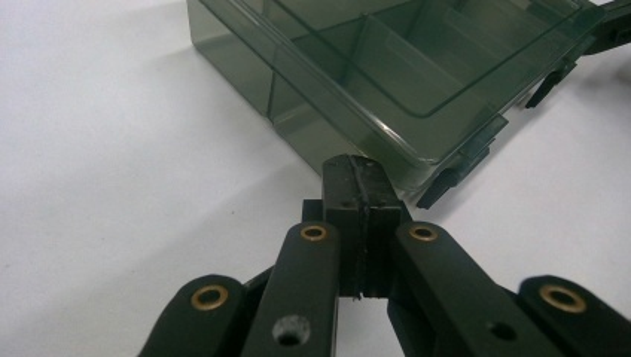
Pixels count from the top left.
**Question:** Okay, the spot at pixel column 127, row 149 versus the spot at pixel column 280, row 316: which one's closer to the camera?
A. the spot at pixel column 280, row 316 B. the spot at pixel column 127, row 149
**Answer:** A

**Question:** How far does the spot at pixel column 282, row 17 sit from the spot at pixel column 545, row 235?
A. 80 millimeters B. 147 millimeters C. 44 millimeters D. 24 millimeters
**Answer:** B

**Question:** Estimate depth: the spot at pixel column 282, row 17.
A. 59 millimeters B. 117 millimeters
**Answer:** B

**Question:** Depth to the spot at pixel column 346, row 320, please.
A. 105 millimeters B. 177 millimeters
**Answer:** A

**Question:** Is the distance from the camera to the spot at pixel column 252, row 271 greater than the distance to the spot at pixel column 545, row 235?
A. No B. Yes
**Answer:** A

**Question:** In three-dimensional space, how far apart are the spot at pixel column 91, row 256 and the spot at pixel column 280, row 316?
A. 17 millimeters B. 8 millimeters C. 81 millimeters D. 38 millimeters
**Answer:** C

**Question:** I need to know if the spot at pixel column 91, row 256 is closer than 200 millimeters to the camera.
A. No B. Yes
**Answer:** B

